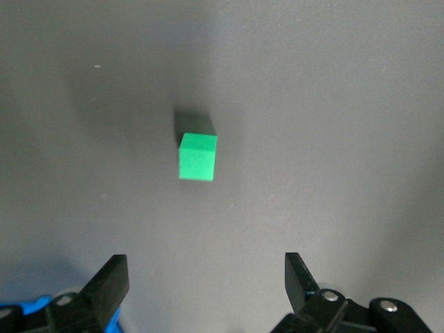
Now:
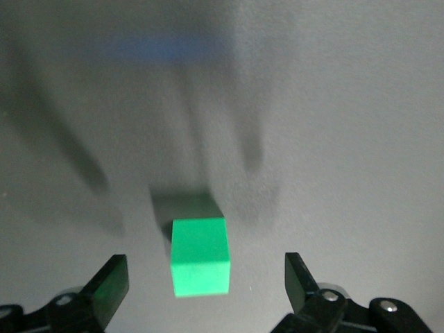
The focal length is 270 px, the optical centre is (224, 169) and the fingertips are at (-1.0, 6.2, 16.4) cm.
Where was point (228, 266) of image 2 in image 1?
[214, 157]
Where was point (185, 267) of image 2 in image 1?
[188, 151]
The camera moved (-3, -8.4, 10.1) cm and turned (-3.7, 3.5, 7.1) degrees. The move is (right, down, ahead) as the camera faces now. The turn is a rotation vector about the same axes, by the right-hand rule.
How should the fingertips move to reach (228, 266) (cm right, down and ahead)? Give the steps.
Match in image 1: (214, 157)
Lens distortion: small
With the camera's turn undone = (214, 157) rotated by (3.7, -3.5, -7.1) degrees = (195, 142)
Disparity in y = 142 - 266 = -124 px
Pixels from centre = 142 - 169 = -27 px
Depth = (focal length * move down - pixels from centre * move ahead) / disparity = (270 * (-8.4) - (-27) * 10.1) / (-124) = (-2268 - (-272.7)) / (-124) = -1995.3 / (-124) = 16.1 cm
Right of the camera = (x - centre x) * depth / focal length = (228 - 224) * 16.1 / 270 = 0.2 cm
Down from the camera = (y - centre y) * depth / focal length = (266 - 169) * 16.1 / 270 = 5.8 cm
From the fingertips = (right, down, depth) - fingertips = (0.2, 5.8, 16.1) - (-1.0, 6.2, 16.4) = (1.2, -0.4, -0.3) cm
Between the fingers? yes
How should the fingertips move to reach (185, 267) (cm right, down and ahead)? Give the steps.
Match in image 1: (188, 151)
Lens distortion: small
With the camera's turn undone = (188, 151) rotated by (3.7, -3.5, -7.1) degrees = (168, 139)
Disparity in y = 139 - 267 = -128 px
Pixels from centre = 139 - 169 = -30 px
Depth = (focal length * move down - pixels from centre * move ahead) / disparity = (270 * (-8.4) - (-30) * 10.1) / (-128) = (-2268 - (-303)) / (-128) = -1965 / (-128) = 15.4 cm
Right of the camera = (x - centre x) * depth / focal length = (185 - 224) * 15.4 / 270 = -2.2 cm
Down from the camera = (y - centre y) * depth / focal length = (267 - 169) * 15.4 / 270 = 5.6 cm
From the fingertips = (right, down, depth) - fingertips = (-2.2, 5.6, 15.4) - (-1.0, 6.2, 16.4) = (-1.2, -0.6, -1.0) cm
Between the fingers? yes
